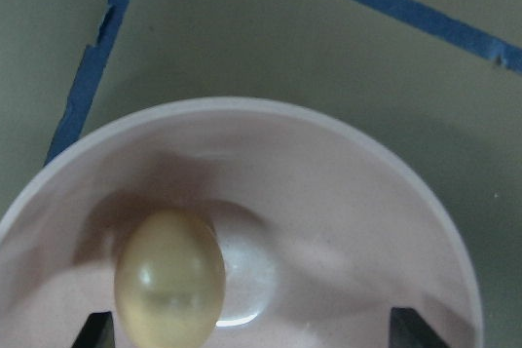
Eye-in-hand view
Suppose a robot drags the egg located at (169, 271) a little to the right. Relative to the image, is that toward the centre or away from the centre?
toward the centre
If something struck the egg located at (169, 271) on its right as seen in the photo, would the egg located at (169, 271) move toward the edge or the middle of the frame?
the edge
